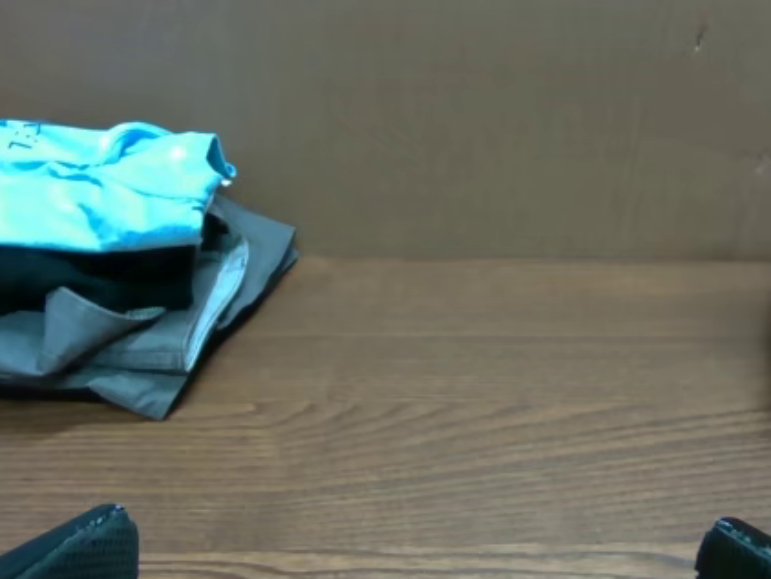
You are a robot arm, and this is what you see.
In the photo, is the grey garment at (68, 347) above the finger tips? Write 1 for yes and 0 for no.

1

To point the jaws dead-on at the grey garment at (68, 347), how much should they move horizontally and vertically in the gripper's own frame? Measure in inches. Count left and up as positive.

[+8.1, -3.4]

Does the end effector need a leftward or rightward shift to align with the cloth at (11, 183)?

left

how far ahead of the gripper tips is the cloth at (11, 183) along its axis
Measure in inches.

12.1

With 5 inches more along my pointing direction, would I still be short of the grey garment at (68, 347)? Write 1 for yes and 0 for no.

1

